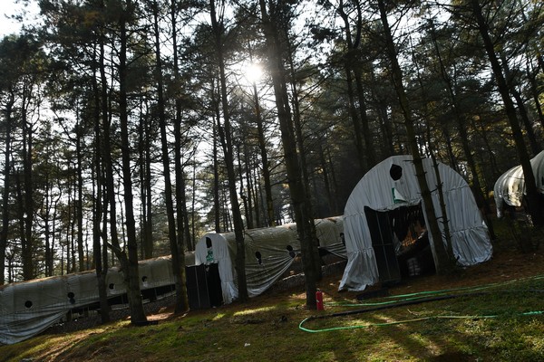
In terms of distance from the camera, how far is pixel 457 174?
1155 centimetres

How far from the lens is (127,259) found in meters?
12.9

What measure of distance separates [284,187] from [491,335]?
3663cm

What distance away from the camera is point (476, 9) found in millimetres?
11617

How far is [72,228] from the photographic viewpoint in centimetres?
2775

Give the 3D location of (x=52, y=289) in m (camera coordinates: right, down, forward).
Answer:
(-10.27, 5.06, 17.69)

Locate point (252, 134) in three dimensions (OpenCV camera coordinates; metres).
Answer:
(-0.98, -2.34, 18.95)

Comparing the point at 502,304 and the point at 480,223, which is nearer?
the point at 502,304

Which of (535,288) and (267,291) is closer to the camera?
(535,288)

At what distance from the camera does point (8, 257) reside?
28891 millimetres

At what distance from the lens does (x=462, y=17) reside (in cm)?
1213

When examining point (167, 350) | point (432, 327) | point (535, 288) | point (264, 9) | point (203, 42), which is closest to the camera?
point (432, 327)

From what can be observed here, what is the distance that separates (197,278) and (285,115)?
334 inches

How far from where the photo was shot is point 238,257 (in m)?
13.7

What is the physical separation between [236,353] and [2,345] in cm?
1526

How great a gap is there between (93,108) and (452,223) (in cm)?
1310

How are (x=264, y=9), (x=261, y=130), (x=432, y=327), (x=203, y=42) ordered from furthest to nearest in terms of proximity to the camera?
(x=261, y=130)
(x=203, y=42)
(x=264, y=9)
(x=432, y=327)

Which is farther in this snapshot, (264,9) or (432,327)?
(264,9)

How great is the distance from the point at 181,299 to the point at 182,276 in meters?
0.96

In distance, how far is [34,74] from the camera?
12758 mm

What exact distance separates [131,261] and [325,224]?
10.4 m

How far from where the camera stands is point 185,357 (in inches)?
262

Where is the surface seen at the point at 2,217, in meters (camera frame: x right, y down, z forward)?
(-16.30, 2.22, 22.88)
